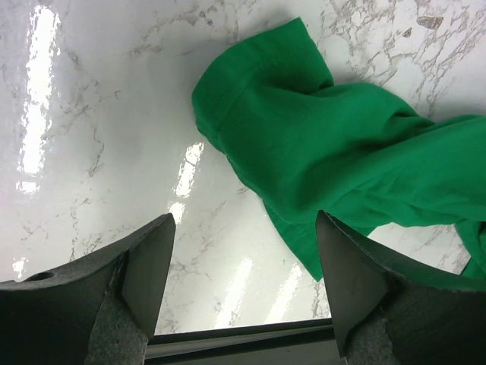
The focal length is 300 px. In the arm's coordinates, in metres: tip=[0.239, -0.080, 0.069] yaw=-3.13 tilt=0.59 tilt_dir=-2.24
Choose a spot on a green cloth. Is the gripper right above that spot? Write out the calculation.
Green cloth: at (319, 144)
Going straight down, the gripper lands at: (209, 176)
Error right in the picture ≈ 0.061 m
Error up in the picture ≈ 0.024 m
Picture right, in the arm's axes = (cos(yaw), sin(yaw)) = (cos(-3.13), sin(-3.13)) = (-1.000, -0.012)
Picture up, in the arm's axes = (-sin(yaw), cos(yaw)) = (0.012, -1.000)
Move = error right * picture right + error up * picture up = 0.061 * (-1.000, -0.012) + 0.024 * (0.012, -1.000) = (-0.061, -0.025) m
New position = tip + move = (0.239, -0.080) + (-0.061, -0.025) = (0.178, -0.105) m
Length of the move = sqrt((-0.061)^2 + (-0.025)^2) = 0.066 m
Lined up (within 0.02 m)? 0.066 >= 0.02, so no
